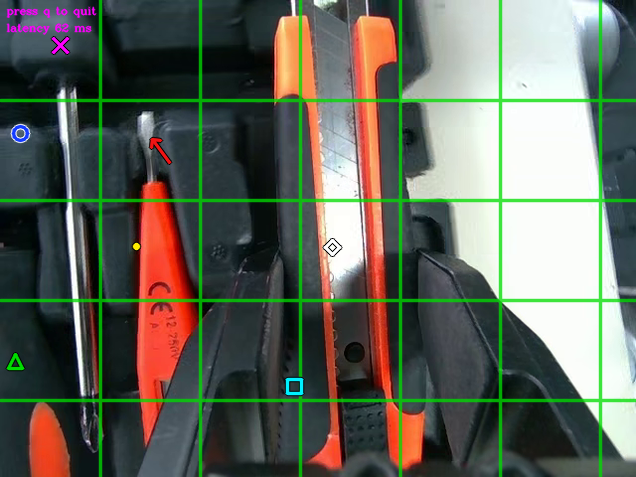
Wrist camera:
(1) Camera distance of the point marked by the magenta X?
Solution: Roughly 9.5 centimetres
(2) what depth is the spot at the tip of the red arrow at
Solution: Roughly 9.9 centimetres
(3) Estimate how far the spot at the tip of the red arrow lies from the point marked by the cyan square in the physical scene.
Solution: Roughly 7.0 centimetres
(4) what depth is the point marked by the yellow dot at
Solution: Roughly 9.7 centimetres
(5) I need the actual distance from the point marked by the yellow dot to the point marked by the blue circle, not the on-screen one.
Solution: Roughly 3.9 centimetres
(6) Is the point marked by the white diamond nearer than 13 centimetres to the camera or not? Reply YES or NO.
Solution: YES
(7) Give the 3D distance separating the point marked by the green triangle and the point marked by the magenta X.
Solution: Roughly 7.8 centimetres
